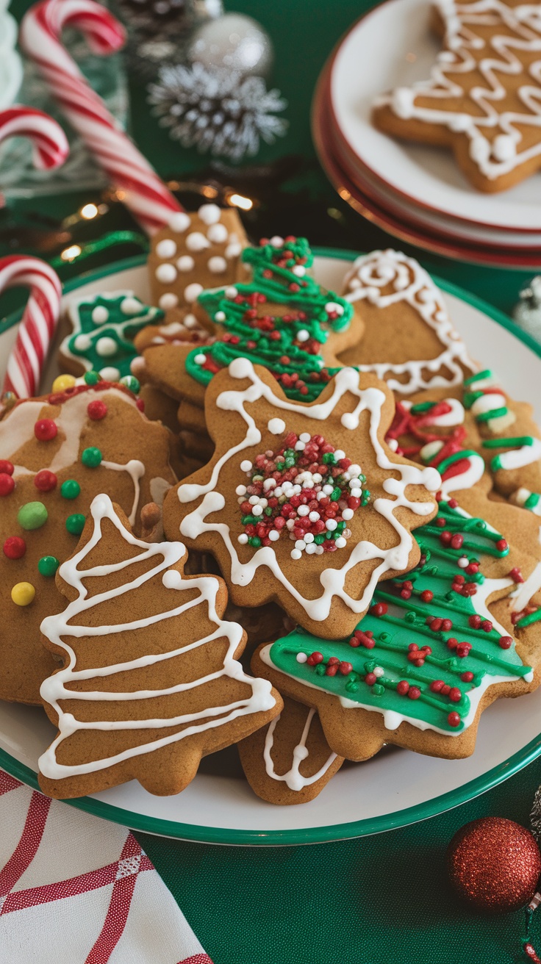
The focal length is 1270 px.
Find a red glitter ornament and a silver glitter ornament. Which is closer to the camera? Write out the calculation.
Red glitter ornament: at (494, 864), depth ≈ 39.9 cm
Silver glitter ornament: at (232, 45), depth ≈ 59.2 cm
Depths: 39.9 < 59.2
Closer: red glitter ornament
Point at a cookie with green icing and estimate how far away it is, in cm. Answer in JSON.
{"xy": [105, 333], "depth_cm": 49.5}
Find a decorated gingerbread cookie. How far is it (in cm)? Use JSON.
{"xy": [141, 665], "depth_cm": 39.5}
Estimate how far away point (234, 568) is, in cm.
41.2
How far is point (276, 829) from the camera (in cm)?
40.0
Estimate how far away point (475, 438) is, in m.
0.472
